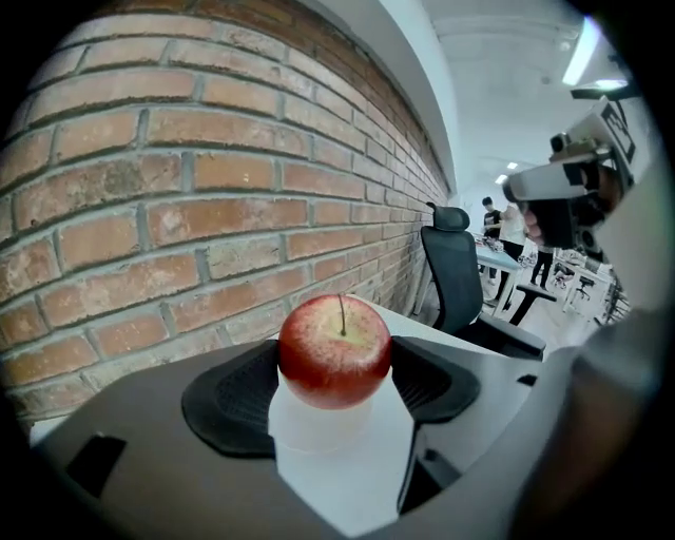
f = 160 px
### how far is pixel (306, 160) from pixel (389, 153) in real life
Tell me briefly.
Best guess: 13.9 inches.

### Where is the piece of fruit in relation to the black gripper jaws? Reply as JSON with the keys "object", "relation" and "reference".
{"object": "apple", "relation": "between", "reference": "black gripper jaws"}

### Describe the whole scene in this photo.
A wide-angle view from a gripper shows a red apple held between two dark jaws above a white surface. A brick wall fills the left side, while on the right there is a black office chair and a bright white room. A few people are standing in the background near a table.

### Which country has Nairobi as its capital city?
Nairobi is the capital of Kenya.

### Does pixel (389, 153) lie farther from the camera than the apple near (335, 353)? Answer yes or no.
Yes

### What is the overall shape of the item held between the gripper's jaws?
It is roughly round, like a slightly flattened ball.

